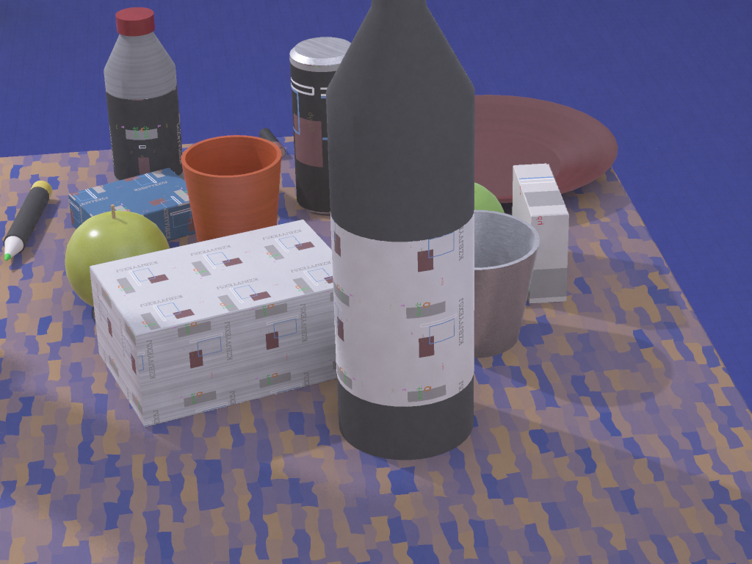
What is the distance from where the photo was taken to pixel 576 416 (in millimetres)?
1191

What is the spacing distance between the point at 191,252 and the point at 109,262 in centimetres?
5.6

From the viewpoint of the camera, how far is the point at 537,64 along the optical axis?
13.565 ft

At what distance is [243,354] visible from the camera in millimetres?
1197

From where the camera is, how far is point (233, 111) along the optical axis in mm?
3936

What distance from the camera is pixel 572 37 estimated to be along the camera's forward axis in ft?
14.02

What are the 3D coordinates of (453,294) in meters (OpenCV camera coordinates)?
(0.047, 0.008, 1.107)

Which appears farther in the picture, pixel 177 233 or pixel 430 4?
pixel 430 4

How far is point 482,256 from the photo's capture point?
1.29 m

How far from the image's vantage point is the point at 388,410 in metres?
1.14

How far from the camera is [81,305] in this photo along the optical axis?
4.386 ft

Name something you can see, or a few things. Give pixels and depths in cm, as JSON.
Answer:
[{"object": "cup", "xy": [232, 194], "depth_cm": 129.8}]

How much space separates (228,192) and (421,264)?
0.25m

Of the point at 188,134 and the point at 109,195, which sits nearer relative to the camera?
the point at 109,195

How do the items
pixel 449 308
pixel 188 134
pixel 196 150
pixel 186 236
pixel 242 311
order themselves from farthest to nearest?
pixel 188 134
pixel 186 236
pixel 196 150
pixel 242 311
pixel 449 308

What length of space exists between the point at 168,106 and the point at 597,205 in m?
0.35

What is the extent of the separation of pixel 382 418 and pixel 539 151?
468 mm

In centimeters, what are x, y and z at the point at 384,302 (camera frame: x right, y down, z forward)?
(0.5, 1.3, 109.9)
